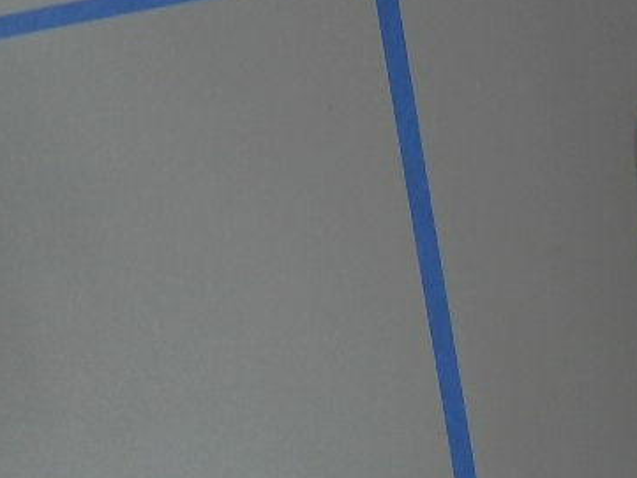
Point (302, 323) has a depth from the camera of 37.9 centimetres.
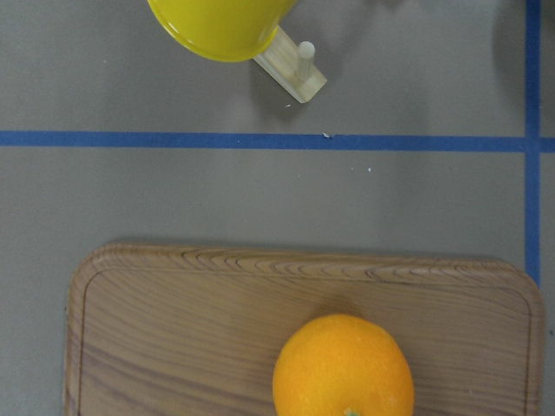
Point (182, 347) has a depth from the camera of 25.2 centimetres.
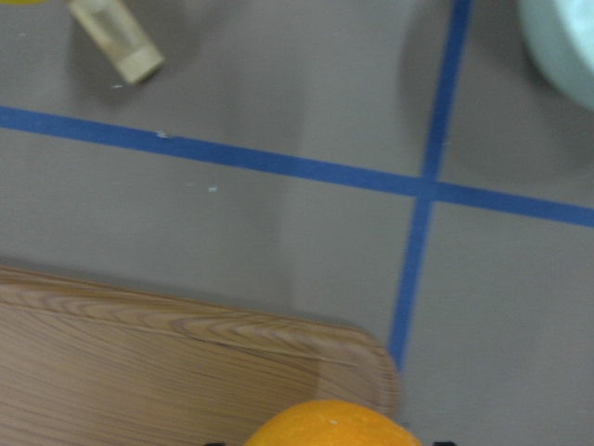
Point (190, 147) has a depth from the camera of 21.2 centimetres.
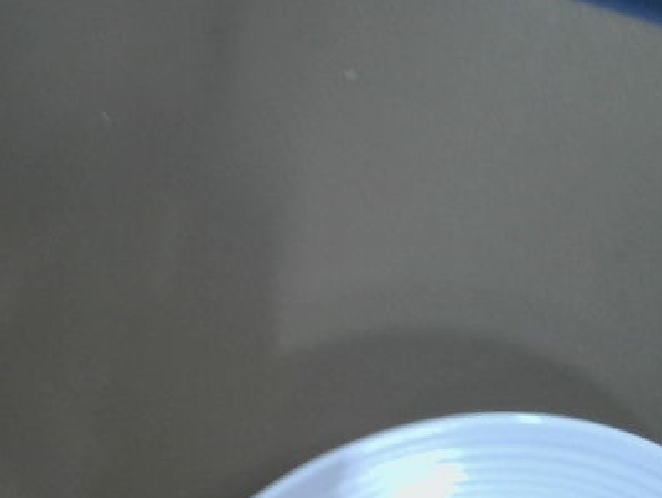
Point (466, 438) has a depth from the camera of 21.5 centimetres.
